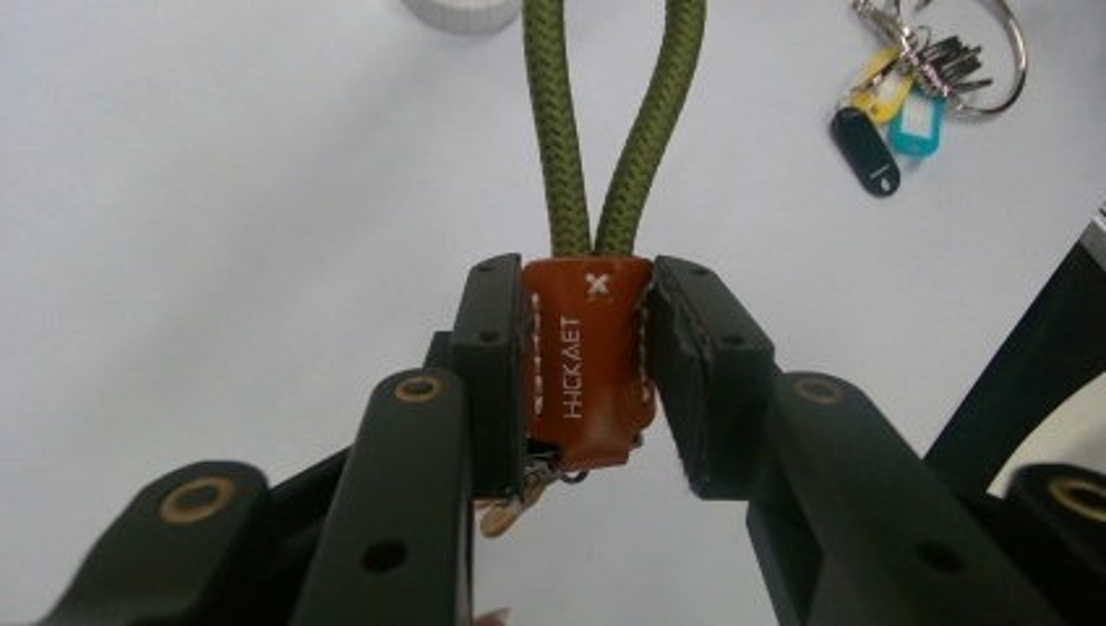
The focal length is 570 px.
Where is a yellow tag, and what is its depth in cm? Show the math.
Pixel: (880, 92)
Edge pixels: (864, 73), (904, 97)
Span in pixels = sqrt((904 - 864)^2 + (97 - 73)^2) = 47 px
True span: about 2.4 cm
Depth = focal length * true span / span in pixels = 570 * 2.4 / 47 = 29.1 cm
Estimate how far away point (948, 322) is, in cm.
26.7
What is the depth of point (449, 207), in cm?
23.1
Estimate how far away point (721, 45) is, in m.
0.269
